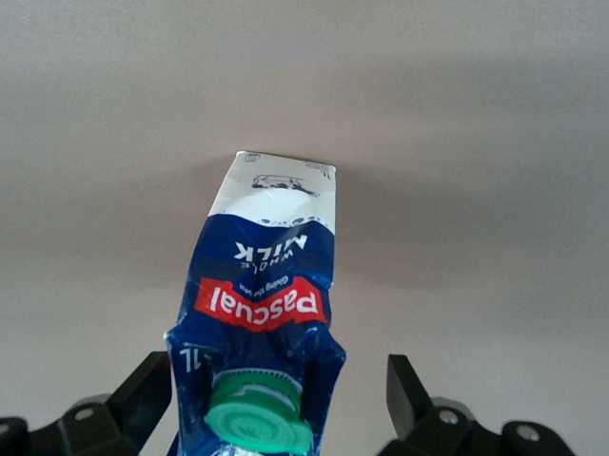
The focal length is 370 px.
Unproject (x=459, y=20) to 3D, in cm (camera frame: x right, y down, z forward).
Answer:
(9.5, -13.1, 22.8)

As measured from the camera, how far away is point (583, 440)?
43.8 cm

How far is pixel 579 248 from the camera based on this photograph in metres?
0.307

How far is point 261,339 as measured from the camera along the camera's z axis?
12.9 centimetres

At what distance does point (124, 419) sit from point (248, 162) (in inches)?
6.78

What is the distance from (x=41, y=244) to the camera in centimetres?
31.8

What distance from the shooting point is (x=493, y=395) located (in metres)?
0.403

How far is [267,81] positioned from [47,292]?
288 mm

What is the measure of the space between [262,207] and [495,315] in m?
0.271

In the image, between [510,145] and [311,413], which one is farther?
[510,145]

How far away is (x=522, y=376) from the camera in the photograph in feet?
1.266

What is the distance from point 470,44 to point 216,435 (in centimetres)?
25.9

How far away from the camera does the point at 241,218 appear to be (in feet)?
0.592

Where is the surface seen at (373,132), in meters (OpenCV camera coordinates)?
(0.048, -0.070, 0.264)

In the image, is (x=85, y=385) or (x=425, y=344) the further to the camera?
(x=85, y=385)

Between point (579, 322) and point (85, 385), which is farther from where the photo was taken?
point (85, 385)

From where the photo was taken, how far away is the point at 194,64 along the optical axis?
24.5 cm
